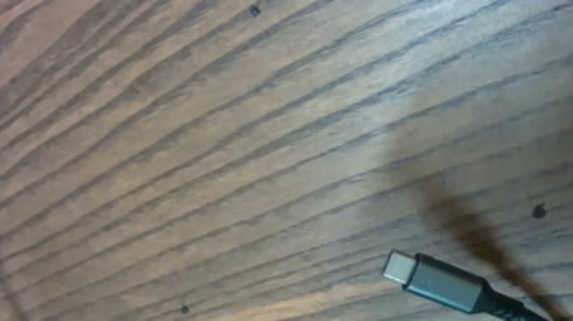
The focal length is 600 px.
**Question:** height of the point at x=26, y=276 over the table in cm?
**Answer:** 0.0 cm

